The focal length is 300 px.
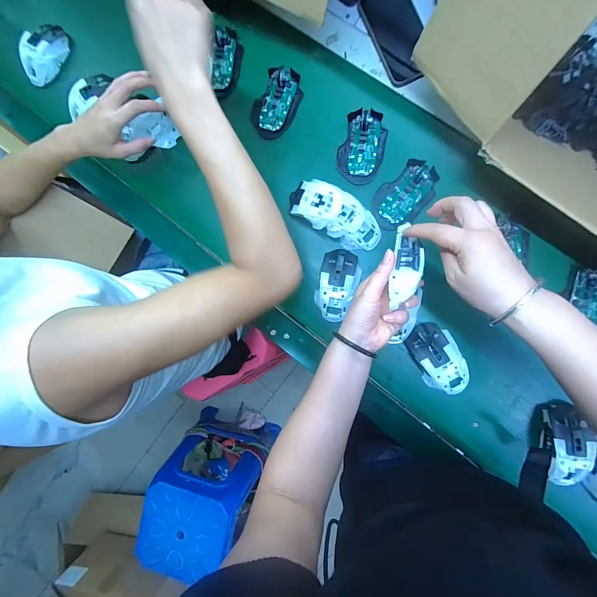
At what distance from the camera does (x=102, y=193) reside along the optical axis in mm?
568

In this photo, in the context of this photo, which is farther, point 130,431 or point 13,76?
point 130,431

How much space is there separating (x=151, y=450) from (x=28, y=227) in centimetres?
124.0

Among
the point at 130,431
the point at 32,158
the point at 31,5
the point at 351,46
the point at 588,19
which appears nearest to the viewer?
the point at 588,19

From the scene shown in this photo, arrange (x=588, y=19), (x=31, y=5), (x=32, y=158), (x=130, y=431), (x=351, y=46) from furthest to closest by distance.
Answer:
(x=130, y=431) → (x=31, y=5) → (x=351, y=46) → (x=32, y=158) → (x=588, y=19)

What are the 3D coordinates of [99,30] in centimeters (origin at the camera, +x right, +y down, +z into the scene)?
(-39.7, -53.5, 59.2)

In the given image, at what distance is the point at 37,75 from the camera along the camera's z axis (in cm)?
57.9

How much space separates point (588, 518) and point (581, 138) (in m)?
0.551

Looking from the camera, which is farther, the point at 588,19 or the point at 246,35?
the point at 246,35

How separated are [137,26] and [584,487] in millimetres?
823

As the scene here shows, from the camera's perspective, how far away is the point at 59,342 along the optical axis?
27.7cm

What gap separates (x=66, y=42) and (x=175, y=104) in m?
0.509

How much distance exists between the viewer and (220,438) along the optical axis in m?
1.177

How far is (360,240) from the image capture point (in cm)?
47.6

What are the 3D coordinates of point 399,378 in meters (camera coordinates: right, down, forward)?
(0.166, 0.131, 0.487)

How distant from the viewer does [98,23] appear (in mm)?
588

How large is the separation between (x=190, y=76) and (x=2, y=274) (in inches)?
12.52

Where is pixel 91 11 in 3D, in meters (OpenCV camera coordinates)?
(-0.404, -0.559, 0.578)

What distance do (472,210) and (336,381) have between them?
0.232 meters

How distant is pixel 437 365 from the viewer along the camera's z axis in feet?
1.436

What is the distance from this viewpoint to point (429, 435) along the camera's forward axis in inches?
18.23

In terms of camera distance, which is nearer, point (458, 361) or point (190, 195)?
point (458, 361)

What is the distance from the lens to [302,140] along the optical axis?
1.716 ft
